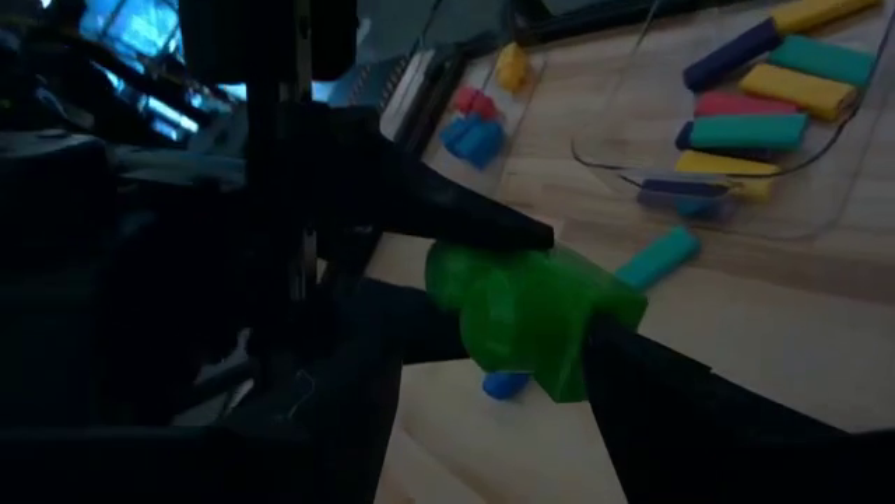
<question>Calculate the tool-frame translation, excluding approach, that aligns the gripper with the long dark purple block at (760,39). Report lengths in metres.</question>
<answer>The gripper should go 0.243 metres right and 0.091 metres up.</answer>
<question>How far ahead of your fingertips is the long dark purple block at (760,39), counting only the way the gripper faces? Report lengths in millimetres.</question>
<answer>Roughly 314 millimetres ahead of the tips.</answer>
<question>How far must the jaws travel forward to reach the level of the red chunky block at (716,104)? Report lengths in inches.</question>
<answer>Close to 12.2 inches.</answer>
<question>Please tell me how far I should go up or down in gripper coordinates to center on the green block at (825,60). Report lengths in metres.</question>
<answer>The up/down offset of the green block at (825,60) from the tool axis, in the end effector's frame, is 0.073 metres up.</answer>
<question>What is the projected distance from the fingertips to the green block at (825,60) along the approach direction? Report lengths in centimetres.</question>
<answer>Estimated 27.5 centimetres.</answer>
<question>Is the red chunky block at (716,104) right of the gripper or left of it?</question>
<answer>Right, as far as I can tell.</answer>
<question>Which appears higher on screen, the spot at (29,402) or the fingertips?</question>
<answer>In the shot, the fingertips appear higher than the spot at (29,402).</answer>
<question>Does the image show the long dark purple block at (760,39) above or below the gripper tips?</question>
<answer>In the image, the long dark purple block at (760,39) is above the gripper tips.</answer>
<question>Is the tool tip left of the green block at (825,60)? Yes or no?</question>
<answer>yes</answer>
